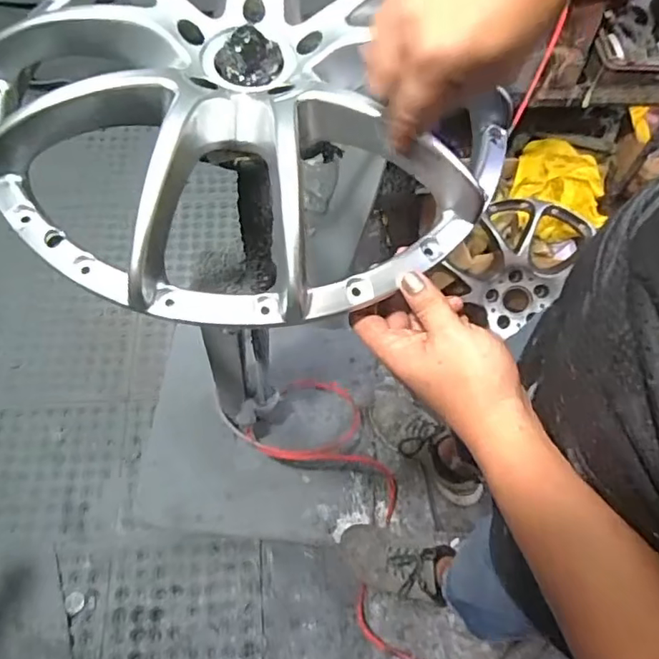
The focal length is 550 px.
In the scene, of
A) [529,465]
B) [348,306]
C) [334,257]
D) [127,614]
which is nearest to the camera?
[529,465]

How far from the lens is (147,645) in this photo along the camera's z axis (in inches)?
43.09

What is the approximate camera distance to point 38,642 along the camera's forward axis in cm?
107.2

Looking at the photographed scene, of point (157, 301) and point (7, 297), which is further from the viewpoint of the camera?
point (7, 297)

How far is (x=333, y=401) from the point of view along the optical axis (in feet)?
4.41

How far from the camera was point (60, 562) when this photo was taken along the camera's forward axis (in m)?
1.14

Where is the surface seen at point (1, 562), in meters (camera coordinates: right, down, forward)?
(-0.677, 0.475, 1.119)

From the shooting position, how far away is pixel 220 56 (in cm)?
43.4

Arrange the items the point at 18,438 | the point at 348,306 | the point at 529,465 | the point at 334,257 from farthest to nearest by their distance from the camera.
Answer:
the point at 334,257, the point at 18,438, the point at 348,306, the point at 529,465

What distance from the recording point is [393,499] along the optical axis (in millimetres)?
1264

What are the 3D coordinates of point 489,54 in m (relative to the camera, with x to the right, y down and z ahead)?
(0.087, -0.151, 0.297)

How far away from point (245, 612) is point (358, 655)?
0.786 ft

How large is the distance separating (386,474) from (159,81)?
107.7 centimetres

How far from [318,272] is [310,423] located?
0.48 metres

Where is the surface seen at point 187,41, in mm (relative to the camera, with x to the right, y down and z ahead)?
(-115, -234, 429)

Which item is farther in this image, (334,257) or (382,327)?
(334,257)

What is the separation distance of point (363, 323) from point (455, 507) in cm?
98.9

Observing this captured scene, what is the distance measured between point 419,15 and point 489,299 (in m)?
1.10

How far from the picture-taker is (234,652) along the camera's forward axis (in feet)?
3.62

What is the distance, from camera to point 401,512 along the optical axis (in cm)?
125.9

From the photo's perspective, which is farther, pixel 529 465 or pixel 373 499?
pixel 373 499

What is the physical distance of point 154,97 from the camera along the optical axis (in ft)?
1.26

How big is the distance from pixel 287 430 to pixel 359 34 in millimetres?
1004
